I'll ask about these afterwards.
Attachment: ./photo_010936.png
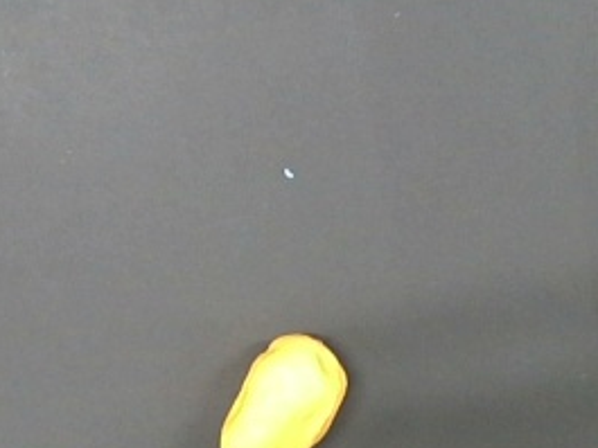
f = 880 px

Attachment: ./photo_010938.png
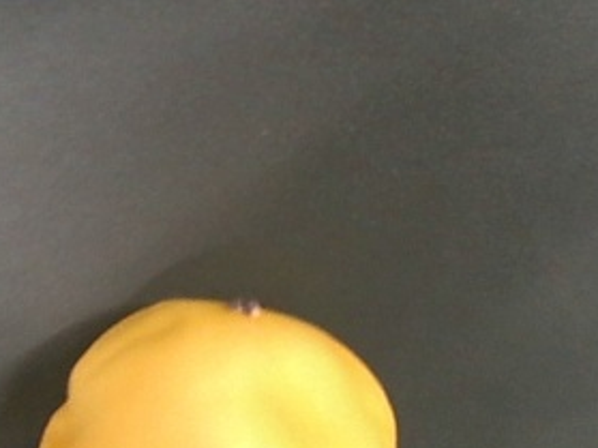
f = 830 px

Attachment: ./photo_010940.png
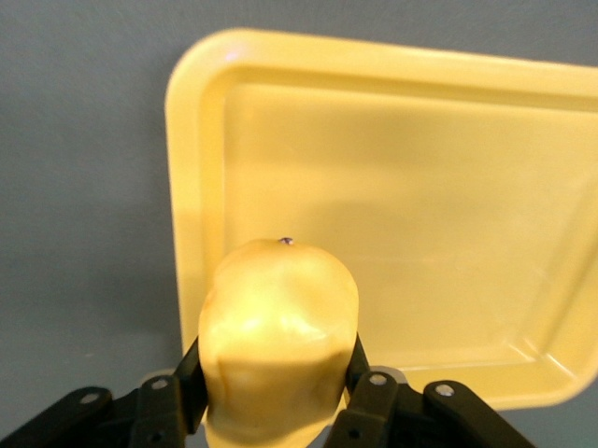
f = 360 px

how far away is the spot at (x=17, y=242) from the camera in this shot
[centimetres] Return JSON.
{"answer_cm": 21.0}
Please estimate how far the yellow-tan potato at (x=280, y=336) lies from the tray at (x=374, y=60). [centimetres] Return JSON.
{"answer_cm": 13.2}
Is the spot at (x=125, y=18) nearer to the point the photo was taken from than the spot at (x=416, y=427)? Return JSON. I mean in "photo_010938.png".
{"answer": true}
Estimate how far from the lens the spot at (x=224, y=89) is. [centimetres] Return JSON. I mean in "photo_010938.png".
{"answer_cm": 12.9}
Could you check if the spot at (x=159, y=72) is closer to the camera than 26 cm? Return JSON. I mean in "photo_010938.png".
{"answer": true}
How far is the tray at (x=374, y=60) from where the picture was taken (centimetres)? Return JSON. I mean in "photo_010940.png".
{"answer_cm": 16.9}
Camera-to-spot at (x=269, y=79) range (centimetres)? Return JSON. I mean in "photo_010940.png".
{"answer_cm": 18.4}
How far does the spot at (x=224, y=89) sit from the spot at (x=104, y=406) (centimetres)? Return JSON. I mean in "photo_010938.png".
{"answer_cm": 5.1}
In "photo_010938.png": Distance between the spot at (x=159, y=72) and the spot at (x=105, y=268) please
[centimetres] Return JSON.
{"answer_cm": 3.4}
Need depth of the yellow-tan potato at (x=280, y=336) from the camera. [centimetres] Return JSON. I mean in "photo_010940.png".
{"answer_cm": 12.2}
